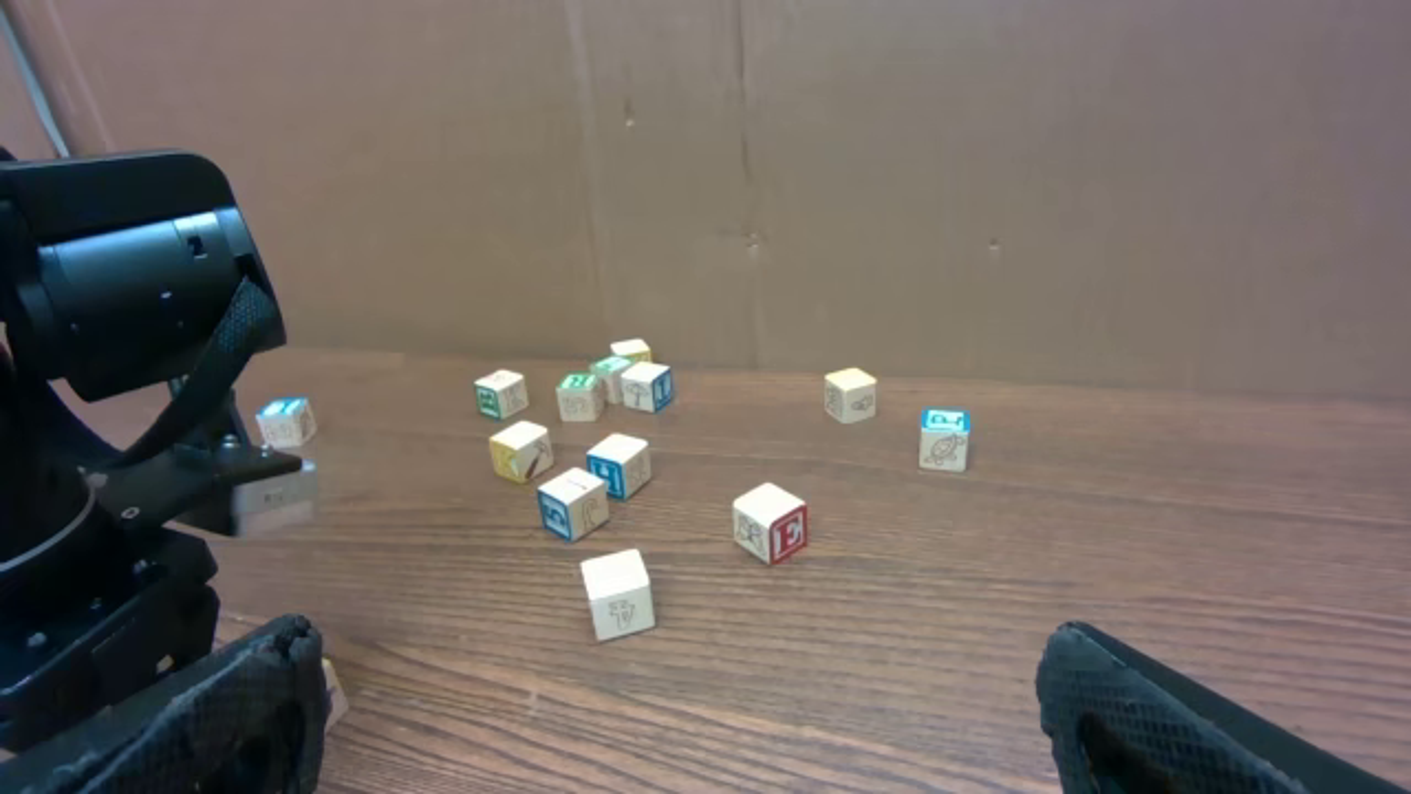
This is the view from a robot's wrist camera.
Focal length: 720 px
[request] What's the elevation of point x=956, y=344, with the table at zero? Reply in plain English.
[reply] Relative to the table, the height of point x=956, y=344 is 3.0 centimeters.
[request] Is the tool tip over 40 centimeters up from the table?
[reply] no
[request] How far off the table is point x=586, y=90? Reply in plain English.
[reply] Measured up from the table, point x=586, y=90 is at 24.6 centimeters.
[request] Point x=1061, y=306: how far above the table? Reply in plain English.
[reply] Relative to the table, the height of point x=1061, y=306 is 6.5 centimeters.
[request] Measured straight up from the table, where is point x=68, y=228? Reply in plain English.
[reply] Measured up from the table, point x=68, y=228 is at 23.2 centimeters.
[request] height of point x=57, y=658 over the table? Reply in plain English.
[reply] Relative to the table, the height of point x=57, y=658 is 12.0 centimeters.
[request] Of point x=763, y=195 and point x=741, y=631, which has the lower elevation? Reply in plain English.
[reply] The one that's lower is point x=741, y=631.
